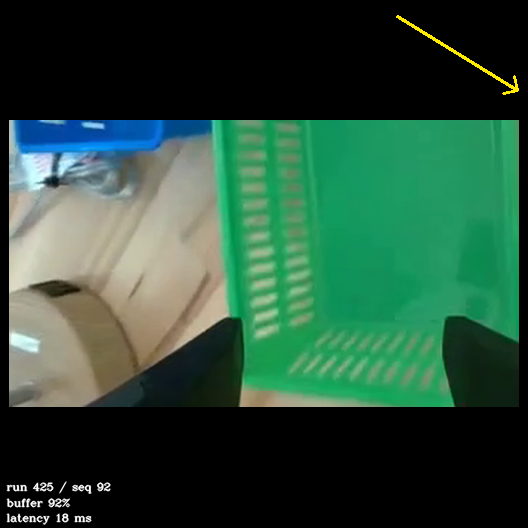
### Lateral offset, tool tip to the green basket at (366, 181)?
right 1.8 centimeters

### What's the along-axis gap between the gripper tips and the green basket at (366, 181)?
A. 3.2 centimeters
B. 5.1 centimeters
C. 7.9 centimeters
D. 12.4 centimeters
D. 12.4 centimeters

